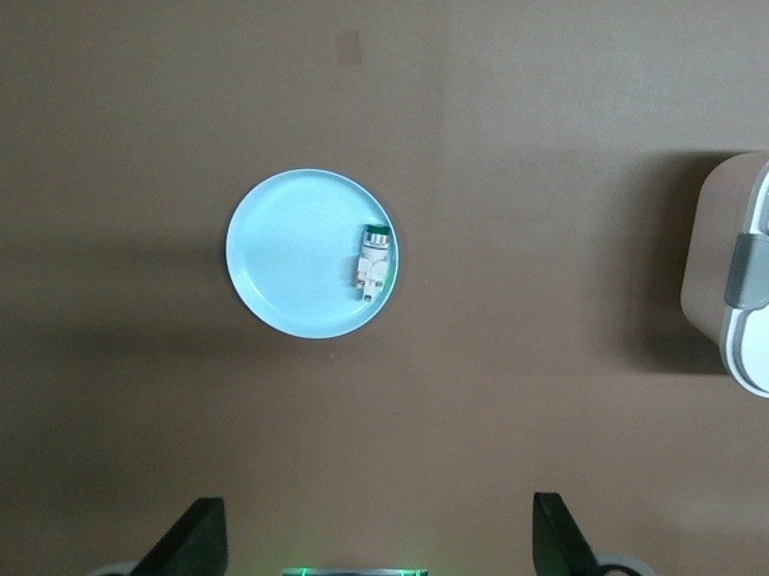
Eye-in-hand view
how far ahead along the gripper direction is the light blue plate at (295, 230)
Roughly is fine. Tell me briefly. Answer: The light blue plate at (295, 230): 41 cm.
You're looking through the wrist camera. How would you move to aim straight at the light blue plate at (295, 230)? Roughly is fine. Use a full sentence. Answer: Move 12 cm to the left and 11 cm up to align with the light blue plate at (295, 230).
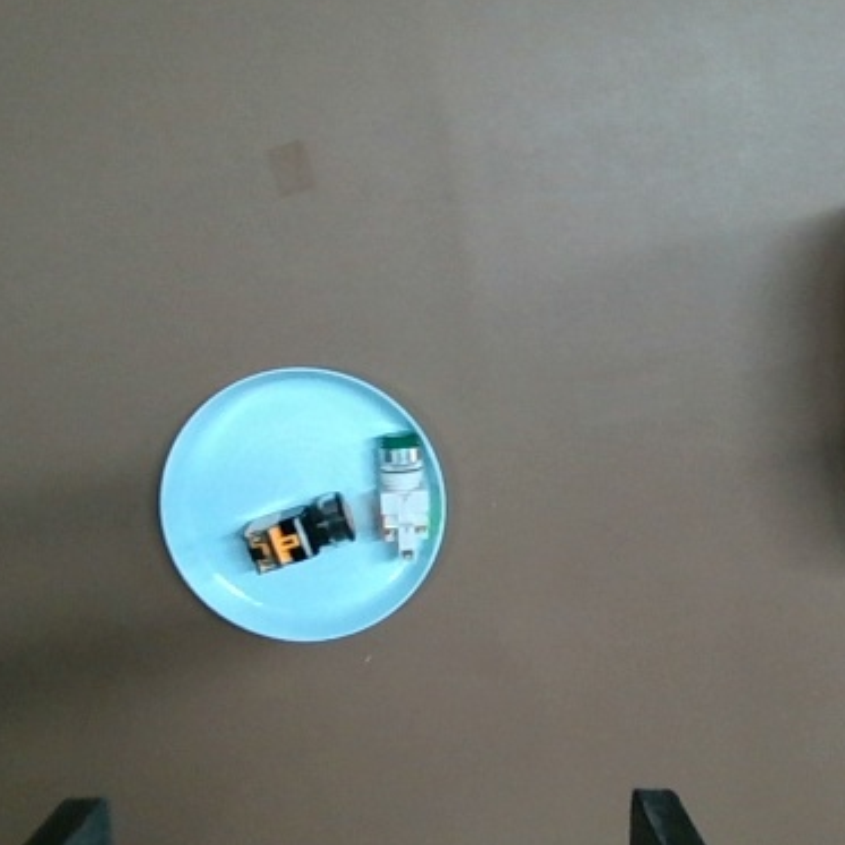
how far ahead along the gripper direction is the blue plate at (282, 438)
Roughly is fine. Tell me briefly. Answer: The blue plate at (282, 438): 42 cm.
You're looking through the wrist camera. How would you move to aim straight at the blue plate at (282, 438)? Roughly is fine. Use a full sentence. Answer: Move 9 cm to the left and 5 cm up to align with the blue plate at (282, 438).
